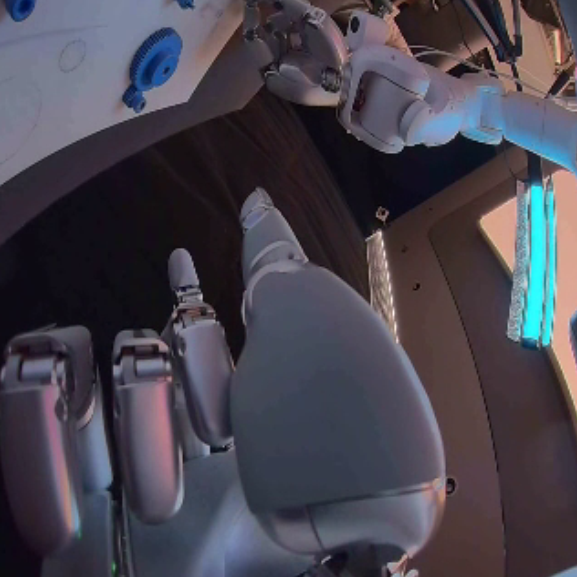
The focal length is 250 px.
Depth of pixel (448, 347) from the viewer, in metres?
1.549 m
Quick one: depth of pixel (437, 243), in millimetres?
2218 mm
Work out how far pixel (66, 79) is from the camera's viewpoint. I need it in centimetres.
10.9 cm
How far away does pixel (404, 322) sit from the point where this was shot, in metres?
1.949 m
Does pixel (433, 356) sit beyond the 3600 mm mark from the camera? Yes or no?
no
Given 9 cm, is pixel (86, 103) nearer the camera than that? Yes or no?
no
